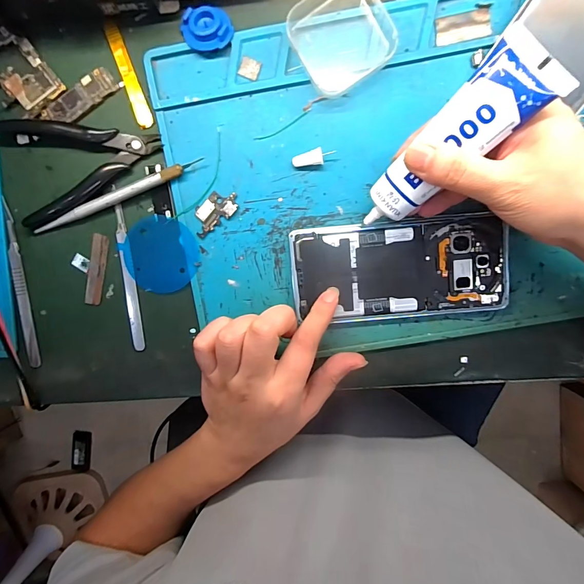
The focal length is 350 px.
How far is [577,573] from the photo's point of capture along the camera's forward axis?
23.1 cm

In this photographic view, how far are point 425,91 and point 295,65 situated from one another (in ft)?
0.32

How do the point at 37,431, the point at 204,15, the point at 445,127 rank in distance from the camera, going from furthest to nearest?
the point at 37,431
the point at 204,15
the point at 445,127

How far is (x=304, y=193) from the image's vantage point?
0.27 metres

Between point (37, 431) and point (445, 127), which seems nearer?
point (445, 127)

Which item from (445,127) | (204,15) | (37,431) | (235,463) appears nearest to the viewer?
(445,127)

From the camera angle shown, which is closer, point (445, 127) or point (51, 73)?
point (445, 127)

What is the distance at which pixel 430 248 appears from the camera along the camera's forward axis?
269mm

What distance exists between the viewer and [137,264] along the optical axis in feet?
0.93

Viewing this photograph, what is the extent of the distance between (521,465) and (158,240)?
1.36 metres

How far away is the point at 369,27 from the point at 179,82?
0.14 m

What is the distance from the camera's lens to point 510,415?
117.7 cm

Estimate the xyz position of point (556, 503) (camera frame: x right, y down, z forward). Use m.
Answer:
(0.779, 0.623, 1.042)

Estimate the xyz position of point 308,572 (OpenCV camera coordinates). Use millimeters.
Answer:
(11, 187, 236)

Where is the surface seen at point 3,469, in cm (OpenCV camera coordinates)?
(-89.5, 55.0, 109.8)

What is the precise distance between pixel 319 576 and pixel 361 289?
7.80 inches

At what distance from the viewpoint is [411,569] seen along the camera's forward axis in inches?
9.40

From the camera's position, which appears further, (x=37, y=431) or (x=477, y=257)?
(x=37, y=431)

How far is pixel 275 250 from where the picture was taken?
0.28 m

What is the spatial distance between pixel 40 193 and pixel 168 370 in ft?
0.57

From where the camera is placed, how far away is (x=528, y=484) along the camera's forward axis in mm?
1144

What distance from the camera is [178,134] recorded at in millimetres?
268

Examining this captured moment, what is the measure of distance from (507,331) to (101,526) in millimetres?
403
